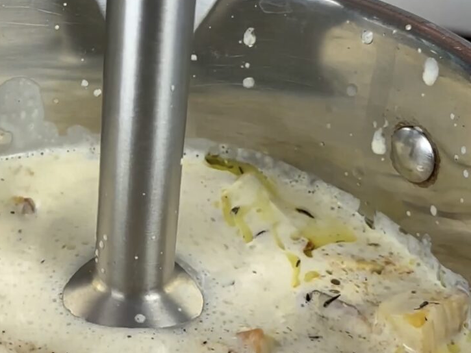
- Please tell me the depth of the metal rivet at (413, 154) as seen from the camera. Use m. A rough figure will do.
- 0.40 metres
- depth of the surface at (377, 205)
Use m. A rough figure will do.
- 0.42 metres
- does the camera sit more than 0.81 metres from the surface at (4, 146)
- no
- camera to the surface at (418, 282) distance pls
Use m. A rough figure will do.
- 0.41 metres
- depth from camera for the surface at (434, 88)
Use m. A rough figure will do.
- 0.39 metres
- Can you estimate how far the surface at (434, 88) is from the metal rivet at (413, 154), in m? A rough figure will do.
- 0.02 metres
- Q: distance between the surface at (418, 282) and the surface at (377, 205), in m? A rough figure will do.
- 0.03 metres
